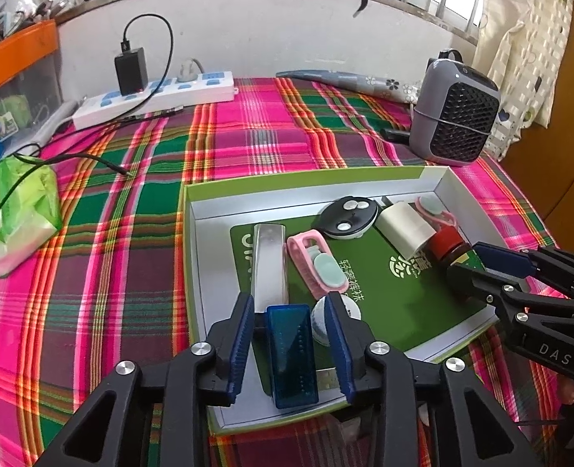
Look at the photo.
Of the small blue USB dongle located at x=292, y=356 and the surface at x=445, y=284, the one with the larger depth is the surface at x=445, y=284.
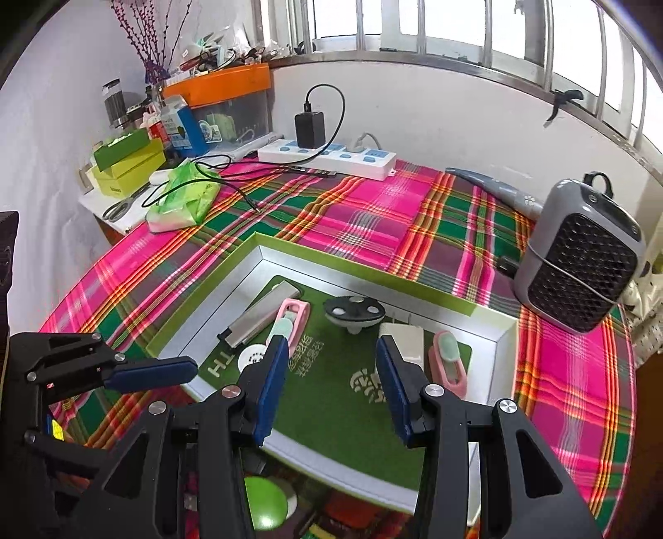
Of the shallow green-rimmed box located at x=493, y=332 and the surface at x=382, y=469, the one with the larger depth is the shallow green-rimmed box located at x=493, y=332.
